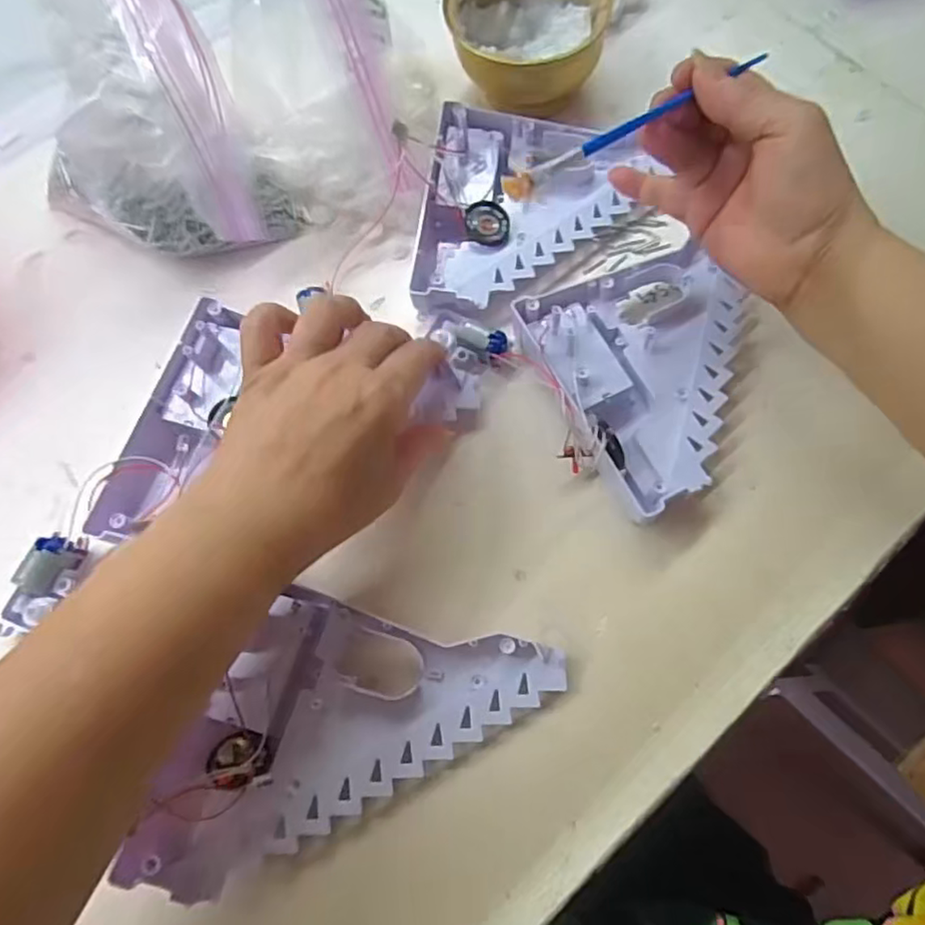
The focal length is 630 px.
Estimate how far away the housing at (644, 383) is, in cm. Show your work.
Endpoints: (576, 283), (711, 486)
Real size ≈ 13.2 cm
Apparent size = √((711 - 576)² + (486 - 283)²) = 244 px
Distance from the camera = focal length × real size / apparent size = 630 × 13.2 / 244 = 34.1 cm
